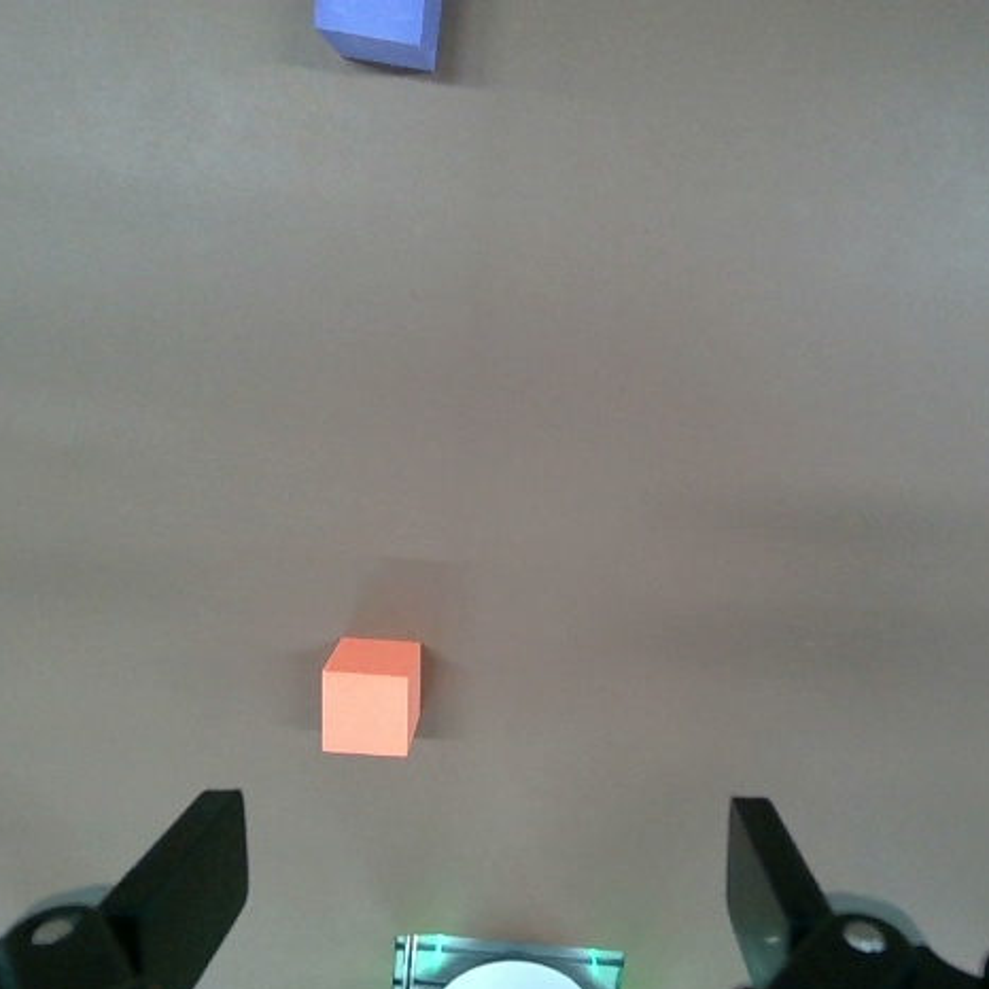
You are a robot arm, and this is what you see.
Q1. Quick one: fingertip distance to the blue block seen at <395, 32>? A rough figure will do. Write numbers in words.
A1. Forty-four centimetres

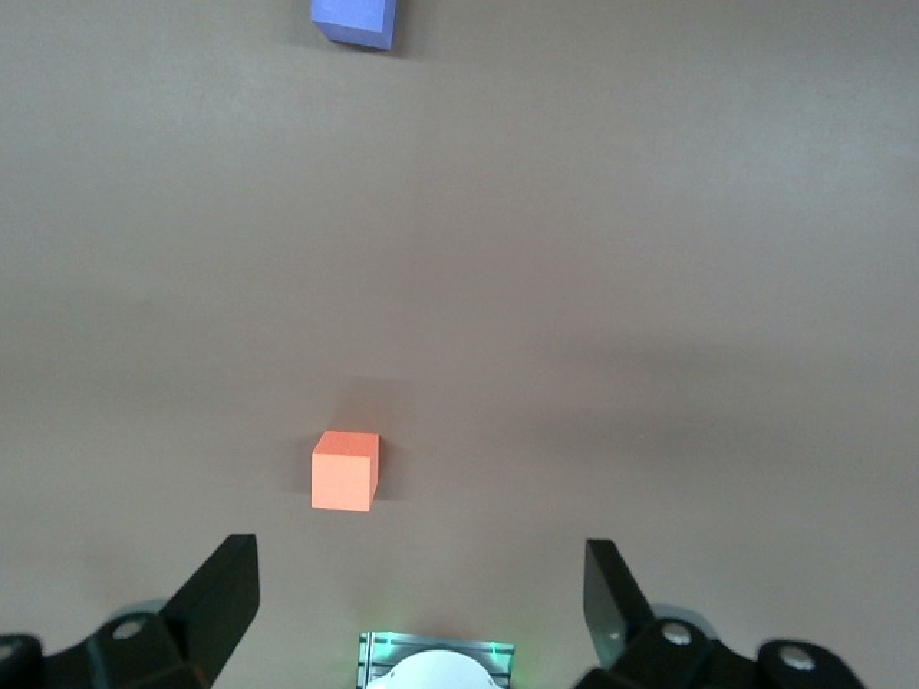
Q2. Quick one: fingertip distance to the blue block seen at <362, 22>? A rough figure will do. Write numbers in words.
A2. Forty-four centimetres

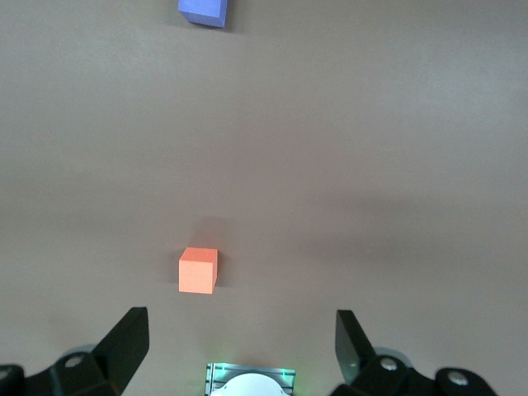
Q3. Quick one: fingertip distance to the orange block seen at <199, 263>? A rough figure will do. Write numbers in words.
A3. Forty-two centimetres

